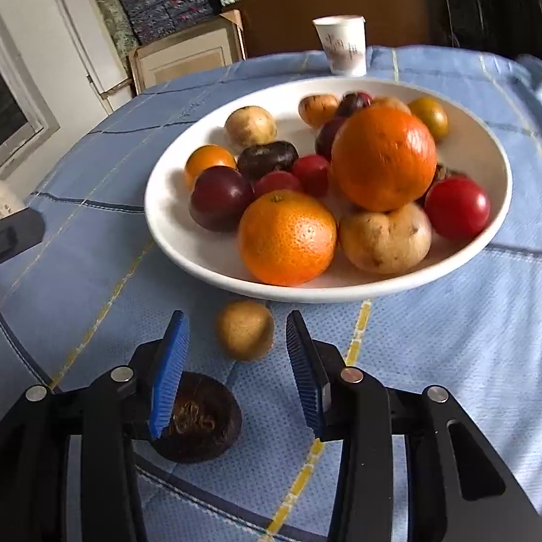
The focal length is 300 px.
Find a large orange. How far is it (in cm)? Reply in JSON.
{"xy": [285, 238], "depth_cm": 12.1}
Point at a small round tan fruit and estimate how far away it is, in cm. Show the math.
Location: (245, 323)
Opposite edges: (216, 330), (273, 330)
Size in the image = 273 - 216 = 57 px
True size ~ 2.6 cm
Distance = focal length * true size / size in the image = 300 * 2.6 / 57 = 13.7 cm
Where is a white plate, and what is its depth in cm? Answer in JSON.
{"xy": [471, 148], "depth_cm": 15.7}
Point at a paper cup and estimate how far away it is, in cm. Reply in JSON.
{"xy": [342, 33], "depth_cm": 30.4}
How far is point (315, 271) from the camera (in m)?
0.127
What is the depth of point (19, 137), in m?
1.047
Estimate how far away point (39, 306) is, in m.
0.219
